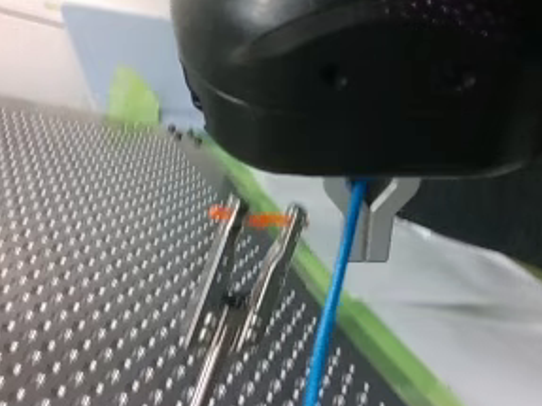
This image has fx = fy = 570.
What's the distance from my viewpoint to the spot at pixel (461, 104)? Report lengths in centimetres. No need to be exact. Roughly 8 centimetres
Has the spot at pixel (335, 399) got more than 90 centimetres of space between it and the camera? Nope
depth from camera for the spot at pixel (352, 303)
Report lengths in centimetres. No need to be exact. Roughly 52 centimetres
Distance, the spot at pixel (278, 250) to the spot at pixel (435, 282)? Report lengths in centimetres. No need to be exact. Roughly 47 centimetres
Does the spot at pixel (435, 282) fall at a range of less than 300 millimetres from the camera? Nope
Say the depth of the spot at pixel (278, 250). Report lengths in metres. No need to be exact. Roughly 0.22 metres
